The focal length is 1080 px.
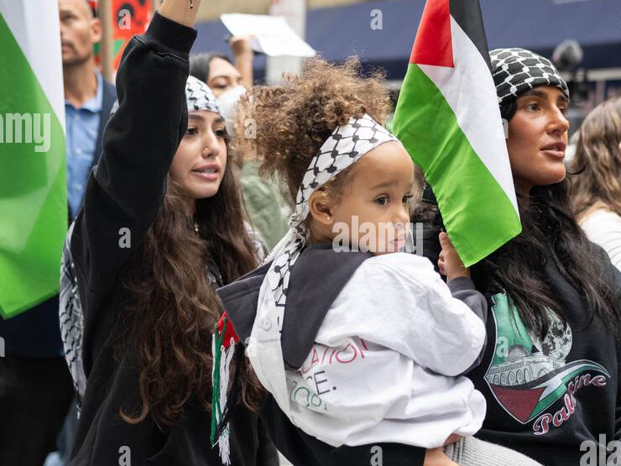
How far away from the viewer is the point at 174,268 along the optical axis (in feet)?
8.48

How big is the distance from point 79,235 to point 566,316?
1161 mm

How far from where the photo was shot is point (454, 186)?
236cm

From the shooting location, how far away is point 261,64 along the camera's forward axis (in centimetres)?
1727

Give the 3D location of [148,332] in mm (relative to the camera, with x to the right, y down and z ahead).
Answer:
(-377, 234, 2554)

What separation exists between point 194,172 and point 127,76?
0.49 m

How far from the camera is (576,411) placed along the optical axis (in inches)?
85.5

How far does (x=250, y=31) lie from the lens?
5.04m

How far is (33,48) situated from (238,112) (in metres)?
0.71

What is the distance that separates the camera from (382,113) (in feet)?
7.47

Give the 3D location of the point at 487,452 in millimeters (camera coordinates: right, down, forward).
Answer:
(334, 414, 2009)

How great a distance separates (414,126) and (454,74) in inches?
6.7

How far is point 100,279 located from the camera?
2.54 meters

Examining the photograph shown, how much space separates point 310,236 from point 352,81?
0.34m

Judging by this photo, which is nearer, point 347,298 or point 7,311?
point 347,298

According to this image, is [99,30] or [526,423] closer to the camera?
[526,423]

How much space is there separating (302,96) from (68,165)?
2.69 meters

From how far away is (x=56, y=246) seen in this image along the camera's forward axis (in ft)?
9.53

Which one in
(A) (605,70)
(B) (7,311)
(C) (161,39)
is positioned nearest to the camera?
(C) (161,39)

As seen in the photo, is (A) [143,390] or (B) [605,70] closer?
(A) [143,390]

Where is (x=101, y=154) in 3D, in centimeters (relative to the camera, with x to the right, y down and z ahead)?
(-45, -17, 239)

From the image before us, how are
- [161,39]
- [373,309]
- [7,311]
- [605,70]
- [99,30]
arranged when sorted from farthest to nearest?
[605,70]
[99,30]
[7,311]
[161,39]
[373,309]

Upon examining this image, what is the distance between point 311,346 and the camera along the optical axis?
1950 mm
